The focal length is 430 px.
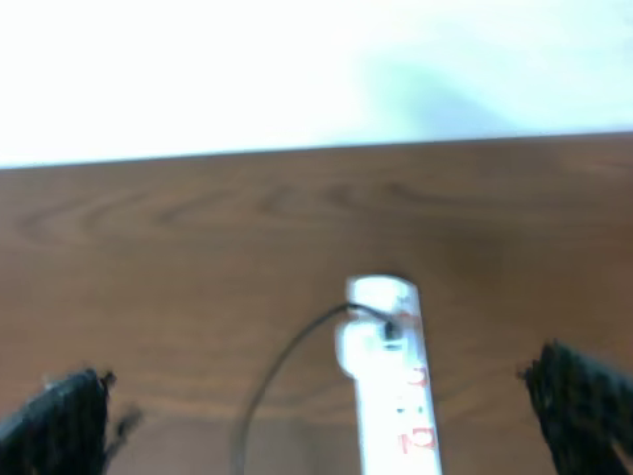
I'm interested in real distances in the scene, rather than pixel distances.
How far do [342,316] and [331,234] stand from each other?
106 mm

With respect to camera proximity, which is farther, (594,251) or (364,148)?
(364,148)

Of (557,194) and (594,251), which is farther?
(557,194)

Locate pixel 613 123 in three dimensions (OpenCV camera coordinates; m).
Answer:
(0.392, -0.151, 0.571)

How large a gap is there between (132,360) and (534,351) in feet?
1.406

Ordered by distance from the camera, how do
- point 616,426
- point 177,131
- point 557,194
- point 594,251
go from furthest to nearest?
1. point 177,131
2. point 557,194
3. point 594,251
4. point 616,426

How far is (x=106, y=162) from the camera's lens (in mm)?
615

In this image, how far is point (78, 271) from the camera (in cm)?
52.8

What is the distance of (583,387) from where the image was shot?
0.076m

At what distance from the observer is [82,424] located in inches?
3.42

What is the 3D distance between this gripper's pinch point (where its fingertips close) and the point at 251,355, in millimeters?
385

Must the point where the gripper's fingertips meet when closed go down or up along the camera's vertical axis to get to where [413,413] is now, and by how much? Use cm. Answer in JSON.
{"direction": "down", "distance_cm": 12.8}

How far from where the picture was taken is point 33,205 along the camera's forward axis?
0.585 m

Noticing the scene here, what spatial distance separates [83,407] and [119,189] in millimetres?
561

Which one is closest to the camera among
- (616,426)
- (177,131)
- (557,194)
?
(616,426)

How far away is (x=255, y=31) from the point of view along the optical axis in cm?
44.7

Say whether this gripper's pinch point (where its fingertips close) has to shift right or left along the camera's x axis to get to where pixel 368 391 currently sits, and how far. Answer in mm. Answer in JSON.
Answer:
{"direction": "right", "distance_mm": 53}

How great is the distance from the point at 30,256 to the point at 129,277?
147mm

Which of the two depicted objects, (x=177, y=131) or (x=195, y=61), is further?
(x=177, y=131)

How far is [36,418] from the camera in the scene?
73mm

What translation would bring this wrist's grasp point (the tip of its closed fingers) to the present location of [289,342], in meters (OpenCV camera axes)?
(-0.027, 0.080, 0.372)

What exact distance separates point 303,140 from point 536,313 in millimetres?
356

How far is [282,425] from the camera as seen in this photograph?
1.395ft

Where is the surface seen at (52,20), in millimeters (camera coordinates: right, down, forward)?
(-274, -225, 430)

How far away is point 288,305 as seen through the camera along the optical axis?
488 mm

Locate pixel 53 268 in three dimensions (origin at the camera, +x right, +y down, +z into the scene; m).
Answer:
(-0.336, 0.039, 0.533)

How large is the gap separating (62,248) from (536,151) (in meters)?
0.636
